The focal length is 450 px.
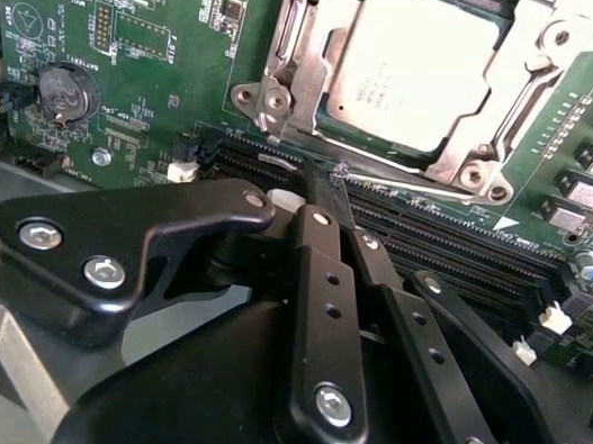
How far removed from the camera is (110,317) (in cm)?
6.7

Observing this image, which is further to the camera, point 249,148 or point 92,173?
point 92,173

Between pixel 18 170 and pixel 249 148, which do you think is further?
pixel 18 170

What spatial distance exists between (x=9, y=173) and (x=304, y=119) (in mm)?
132

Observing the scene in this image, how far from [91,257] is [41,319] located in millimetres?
12

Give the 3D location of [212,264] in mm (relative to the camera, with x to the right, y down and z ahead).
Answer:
(-21, 10, 109)

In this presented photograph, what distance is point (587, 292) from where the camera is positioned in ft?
0.55

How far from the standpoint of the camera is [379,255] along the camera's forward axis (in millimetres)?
122

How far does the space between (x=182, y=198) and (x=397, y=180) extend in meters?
0.09

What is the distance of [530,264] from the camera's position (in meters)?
0.17

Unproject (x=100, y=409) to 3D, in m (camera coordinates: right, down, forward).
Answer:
(-0.025, 0.024, 0.056)

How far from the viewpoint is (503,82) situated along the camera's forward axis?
0.13m

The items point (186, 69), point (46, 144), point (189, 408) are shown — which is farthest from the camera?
point (46, 144)

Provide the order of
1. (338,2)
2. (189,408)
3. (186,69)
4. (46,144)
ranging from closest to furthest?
(189,408)
(338,2)
(186,69)
(46,144)

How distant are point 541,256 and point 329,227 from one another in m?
0.10

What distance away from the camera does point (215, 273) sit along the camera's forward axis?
11.0 centimetres

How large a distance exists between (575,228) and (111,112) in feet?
0.57

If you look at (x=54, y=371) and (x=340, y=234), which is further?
(x=340, y=234)

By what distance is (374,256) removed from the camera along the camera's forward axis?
119 millimetres

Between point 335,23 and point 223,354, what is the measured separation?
10.1cm

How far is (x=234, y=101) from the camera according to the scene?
15.6 cm

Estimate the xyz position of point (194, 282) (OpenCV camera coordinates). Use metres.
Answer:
(-0.025, 0.015, 0.110)

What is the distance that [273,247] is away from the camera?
0.11 meters
